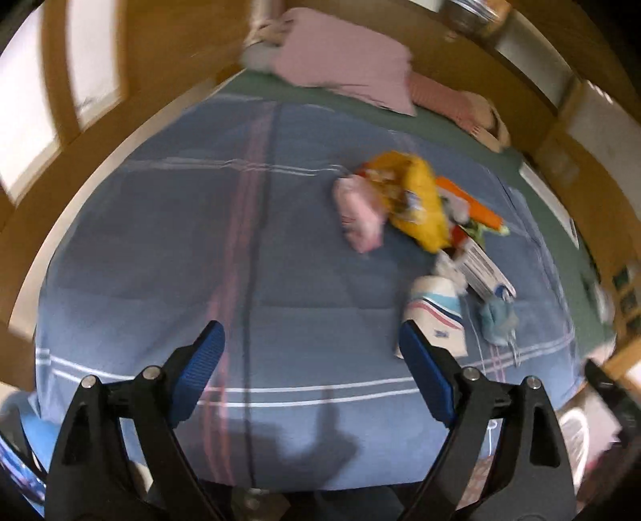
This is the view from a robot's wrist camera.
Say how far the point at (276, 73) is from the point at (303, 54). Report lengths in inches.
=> Around 4.4 inches.
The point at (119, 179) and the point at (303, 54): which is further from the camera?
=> The point at (303, 54).
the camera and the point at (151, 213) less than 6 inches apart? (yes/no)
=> No.
